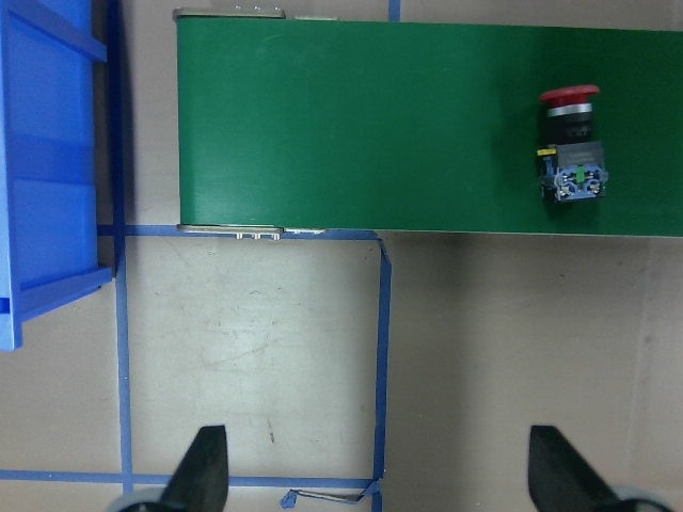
Which sits in front relative to the camera, the surface at column 402, row 446 or the surface at column 441, row 50?
[a] the surface at column 441, row 50
[b] the surface at column 402, row 446
-> [a] the surface at column 441, row 50
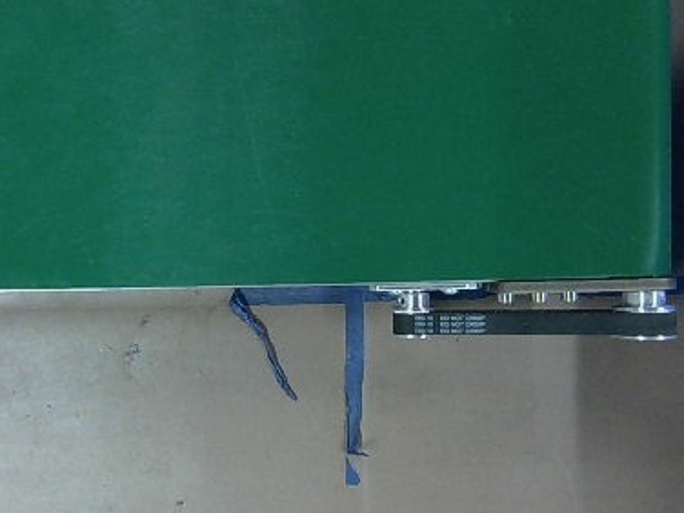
Which sits in front relative to the camera, the surface at column 361, row 279 or the surface at column 99, row 482?
[a] the surface at column 361, row 279
[b] the surface at column 99, row 482
-> [a] the surface at column 361, row 279
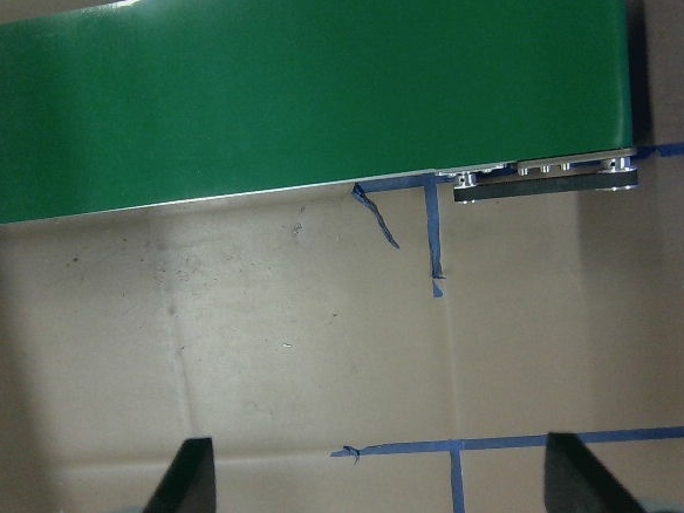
Which sits in front relative to the camera, the surface at column 442, row 253 or the surface at column 551, row 104?
[a] the surface at column 551, row 104
[b] the surface at column 442, row 253
-> [a] the surface at column 551, row 104
